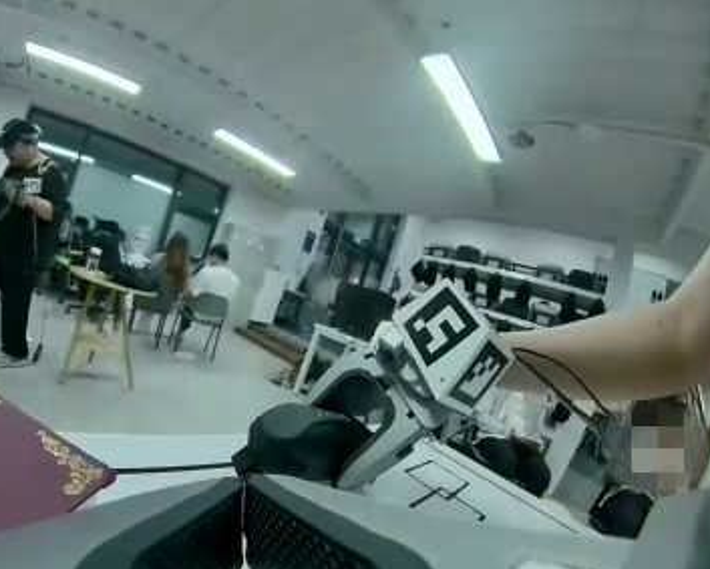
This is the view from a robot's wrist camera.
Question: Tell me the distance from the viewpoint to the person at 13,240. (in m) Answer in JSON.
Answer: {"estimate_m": 0.98}

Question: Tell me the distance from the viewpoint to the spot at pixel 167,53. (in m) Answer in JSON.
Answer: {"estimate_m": 2.19}

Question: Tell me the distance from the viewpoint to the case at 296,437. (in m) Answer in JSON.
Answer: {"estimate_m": 0.22}

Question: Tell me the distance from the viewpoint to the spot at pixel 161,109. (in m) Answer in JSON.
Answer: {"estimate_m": 3.24}

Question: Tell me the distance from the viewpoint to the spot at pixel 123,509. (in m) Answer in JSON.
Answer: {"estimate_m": 0.05}

